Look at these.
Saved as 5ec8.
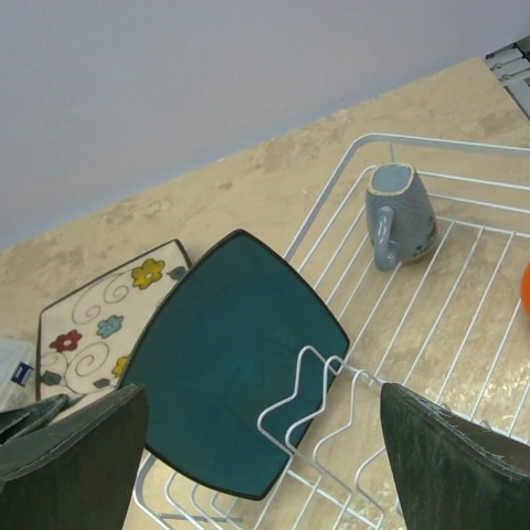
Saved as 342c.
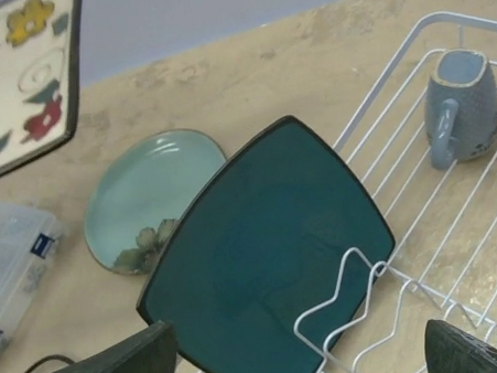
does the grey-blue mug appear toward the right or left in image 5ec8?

Right.

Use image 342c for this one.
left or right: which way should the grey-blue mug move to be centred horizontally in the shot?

Left.

